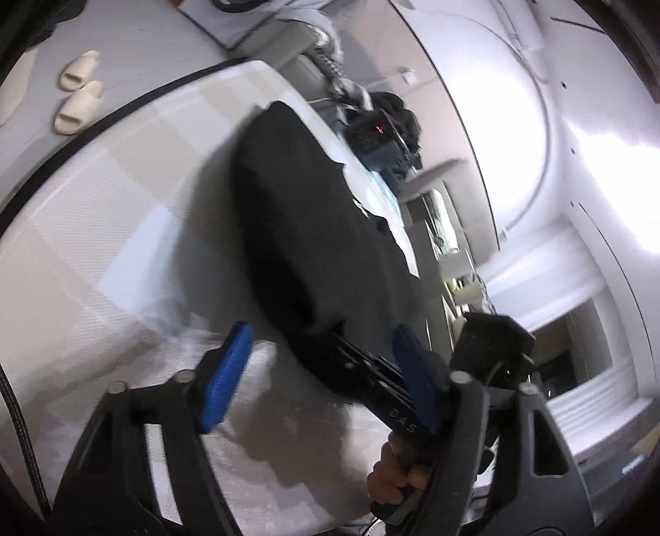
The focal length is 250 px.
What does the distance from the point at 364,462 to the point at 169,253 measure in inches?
12.09

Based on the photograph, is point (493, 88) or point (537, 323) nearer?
point (493, 88)

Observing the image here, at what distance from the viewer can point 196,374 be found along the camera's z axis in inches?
2.93

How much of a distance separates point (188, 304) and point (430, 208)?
3.020 m

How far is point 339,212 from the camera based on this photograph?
35.2 cm

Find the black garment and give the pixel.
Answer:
[305,231]

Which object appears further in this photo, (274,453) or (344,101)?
(344,101)

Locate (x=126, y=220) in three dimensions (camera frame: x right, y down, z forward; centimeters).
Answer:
(-13.0, -2.9, 12.9)

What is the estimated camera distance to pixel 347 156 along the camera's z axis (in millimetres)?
661

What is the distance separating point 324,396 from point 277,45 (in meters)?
2.052

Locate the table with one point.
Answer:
(103, 231)

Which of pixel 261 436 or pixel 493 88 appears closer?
pixel 261 436

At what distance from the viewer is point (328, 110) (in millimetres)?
1491

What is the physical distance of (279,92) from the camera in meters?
0.441

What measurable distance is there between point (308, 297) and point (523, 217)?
455.0 centimetres

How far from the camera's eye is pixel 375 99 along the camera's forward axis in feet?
6.447

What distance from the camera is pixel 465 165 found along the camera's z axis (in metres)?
2.659

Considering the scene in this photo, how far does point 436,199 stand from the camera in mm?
2783

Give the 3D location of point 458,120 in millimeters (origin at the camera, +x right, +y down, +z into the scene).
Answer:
(1508, -1621, 2276)
